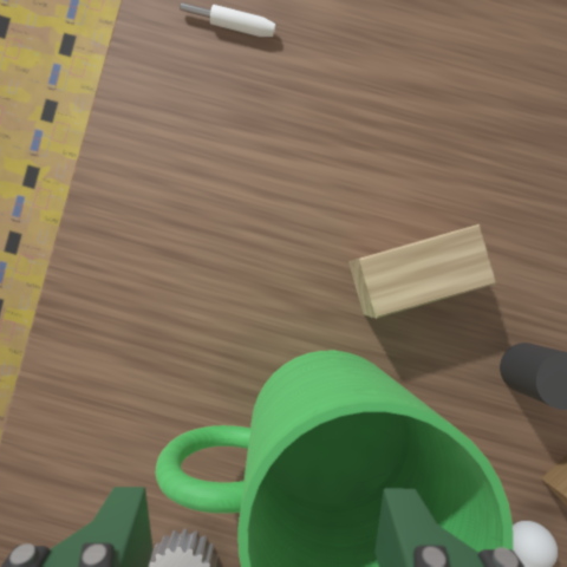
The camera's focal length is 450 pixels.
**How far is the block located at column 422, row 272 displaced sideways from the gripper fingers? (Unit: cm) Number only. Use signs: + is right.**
7.5

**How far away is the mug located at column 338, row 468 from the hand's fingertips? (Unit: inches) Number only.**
5.3

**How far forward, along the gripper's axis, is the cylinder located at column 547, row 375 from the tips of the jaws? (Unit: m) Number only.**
0.094

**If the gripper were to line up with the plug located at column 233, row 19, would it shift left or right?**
left

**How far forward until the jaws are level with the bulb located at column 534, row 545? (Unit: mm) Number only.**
73

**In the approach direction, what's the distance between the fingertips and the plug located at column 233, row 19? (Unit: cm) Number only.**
18.6

